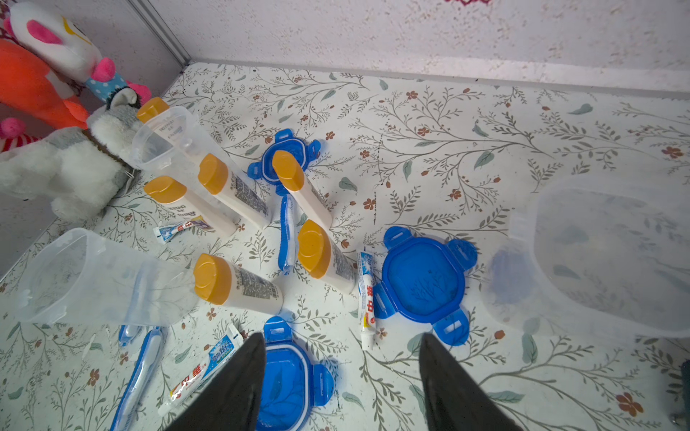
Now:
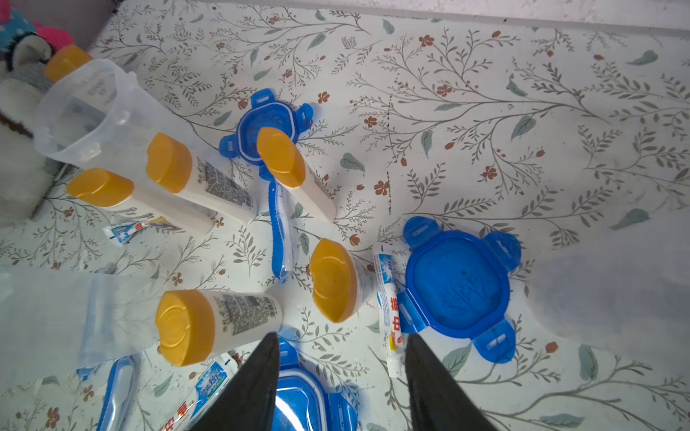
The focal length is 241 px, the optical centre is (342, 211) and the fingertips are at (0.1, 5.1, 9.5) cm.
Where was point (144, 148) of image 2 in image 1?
[198, 163]
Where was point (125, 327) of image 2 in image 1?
[159, 306]
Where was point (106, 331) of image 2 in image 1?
[145, 308]
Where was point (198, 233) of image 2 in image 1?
[224, 235]
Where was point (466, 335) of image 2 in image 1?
[428, 320]
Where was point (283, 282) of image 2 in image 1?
[285, 274]
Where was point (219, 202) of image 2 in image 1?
[243, 206]
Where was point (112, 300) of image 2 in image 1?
[152, 284]
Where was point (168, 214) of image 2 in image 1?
[206, 215]
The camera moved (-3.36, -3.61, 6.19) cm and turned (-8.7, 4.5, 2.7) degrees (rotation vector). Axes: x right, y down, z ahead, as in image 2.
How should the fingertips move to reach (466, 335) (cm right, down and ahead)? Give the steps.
Match in image 1: (428, 320)
Lens distortion: small
Corrected for the turn = (428, 320) rotated by (8.7, -4.5, -2.7) degrees = (407, 273)
Disparity in y = 273 - 335 = -62 px
Pixels from centre = 273 - 211 = 62 px
Depth = (focal length * move down - pixels from centre * move ahead) / disparity = (241 * (-3.61) - 62 * 6.19) / (-62) = (-870.01 - 383.78) / (-62) = -1253.79 / (-62) = 20.2 cm
Right of the camera ~ 10.4 cm
Down from the camera ~ 9.7 cm
From the fingertips = (right, down, depth) - fingertips = (10.4, 9.7, 20.2) - (0.1, 5.1, 9.5) = (10.3, 4.6, 10.7) cm
If I closed now, would that point be between the fingertips? no
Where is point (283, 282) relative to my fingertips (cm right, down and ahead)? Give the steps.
Match in image 1: (285, 274)
Lens distortion: small
Corrected for the turn = (285, 274) rotated by (8.7, -4.5, -2.7) degrees = (269, 240)
Disparity in y = 240 - 282 = -42 px
Pixels from centre = 240 - 211 = 29 px
Depth = (focal length * move down - pixels from centre * move ahead) / disparity = (241 * (-3.61) - 29 * 6.19) / (-42) = (-870.01 - 179.51) / (-42) = -1049.52 / (-42) = 25.0 cm
Right of the camera ~ -6.1 cm
Down from the camera ~ 6.9 cm
From the fingertips = (right, down, depth) - fingertips = (-6.1, 6.9, 25.0) - (0.1, 5.1, 9.5) = (-6.2, 1.8, 15.5) cm
If I closed now, would that point be between the fingertips? no
